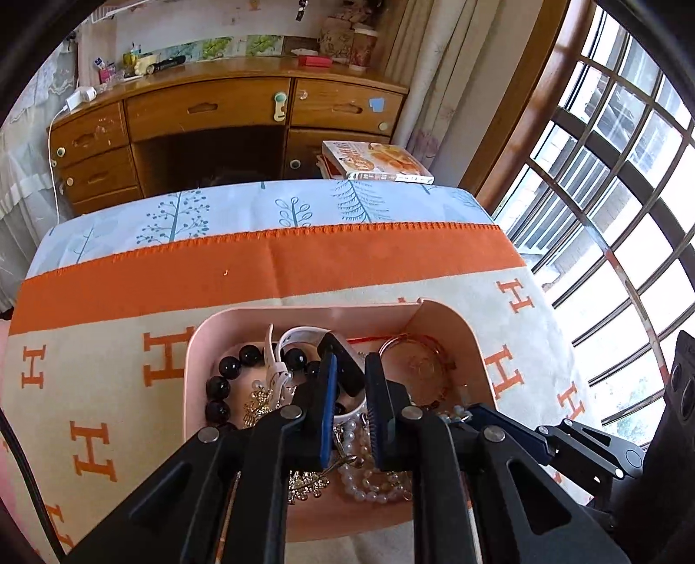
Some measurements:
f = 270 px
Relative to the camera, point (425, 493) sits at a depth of 1.9 inches.
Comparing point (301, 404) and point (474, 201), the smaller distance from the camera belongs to point (301, 404).
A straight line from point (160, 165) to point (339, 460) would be 40.7 inches long.
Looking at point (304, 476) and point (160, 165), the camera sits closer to point (304, 476).
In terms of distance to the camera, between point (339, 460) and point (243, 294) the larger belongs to point (243, 294).
